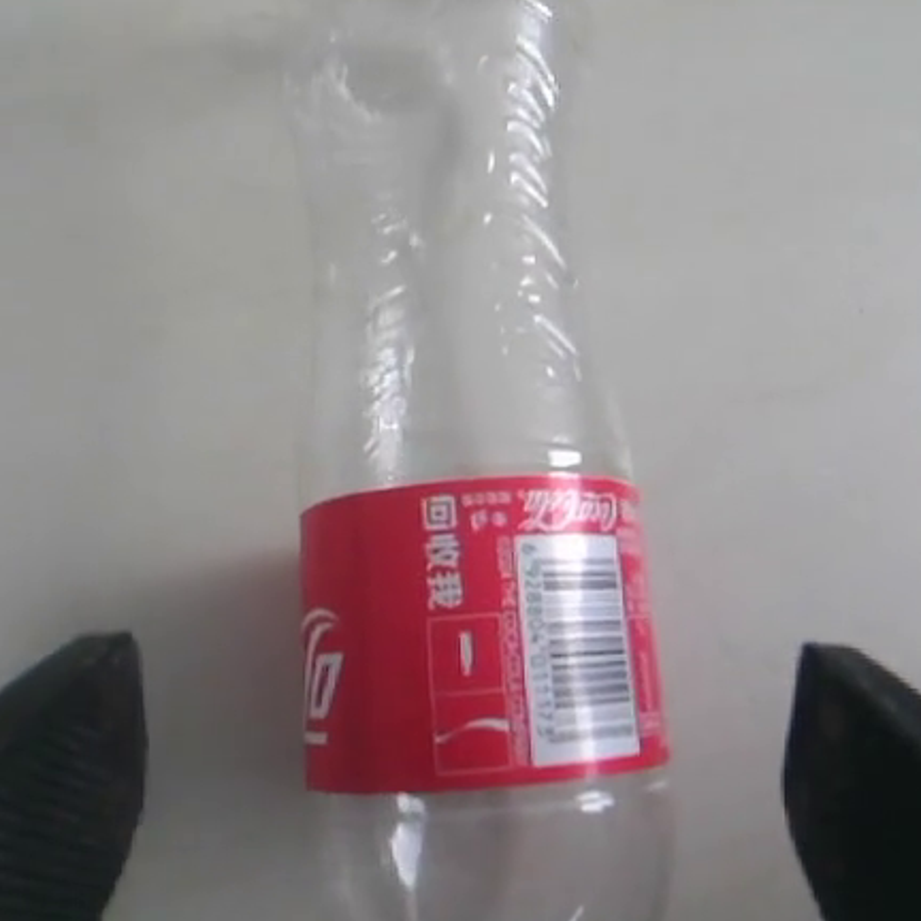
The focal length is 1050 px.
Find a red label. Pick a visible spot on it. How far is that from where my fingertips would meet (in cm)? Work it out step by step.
Where the fingertips would meet: pixel (484, 716), depth ≈ 12.0 cm
Red label: pixel (480, 627), depth ≈ 16.0 cm
Forward = object depth − fingertip depth = 16.0 − 12.0 = 4.0 cm
Right of the fingertips ≈ 0.0 cm
Down from the fingertips ≈ -0.3 cm
Total distance = √(forward² + right² + down²) = √(4.0² + 0.0² + (-0.3)²) = 4.0 cm
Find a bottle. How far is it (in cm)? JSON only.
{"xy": [485, 734], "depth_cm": 15.6}
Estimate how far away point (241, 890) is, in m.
0.203
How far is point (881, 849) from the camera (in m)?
0.098
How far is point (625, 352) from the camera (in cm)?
24.5
